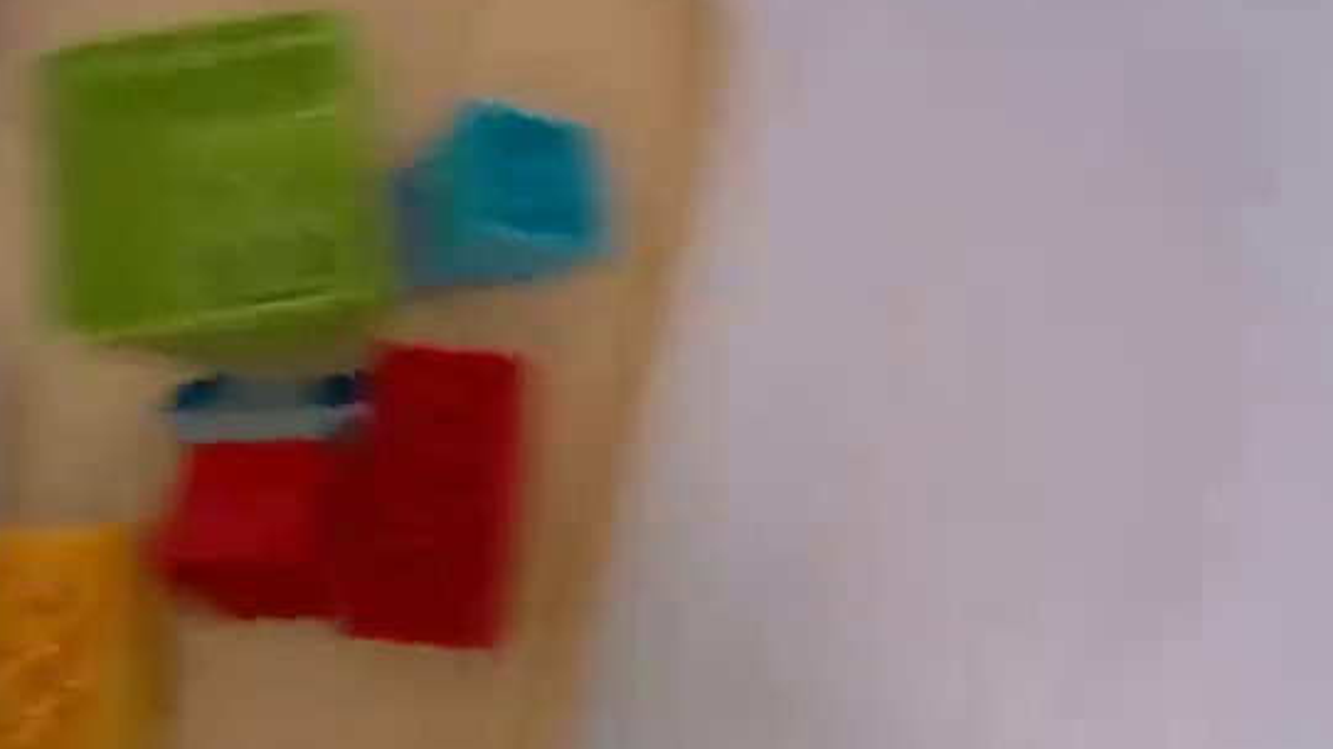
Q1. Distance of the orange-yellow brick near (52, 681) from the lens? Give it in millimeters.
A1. 204 mm

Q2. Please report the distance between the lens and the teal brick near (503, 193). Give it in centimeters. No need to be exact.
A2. 21 cm

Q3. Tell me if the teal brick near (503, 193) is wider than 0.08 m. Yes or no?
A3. no

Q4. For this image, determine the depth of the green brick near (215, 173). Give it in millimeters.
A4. 217 mm

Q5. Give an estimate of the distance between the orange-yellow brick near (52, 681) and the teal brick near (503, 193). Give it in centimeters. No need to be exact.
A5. 14 cm

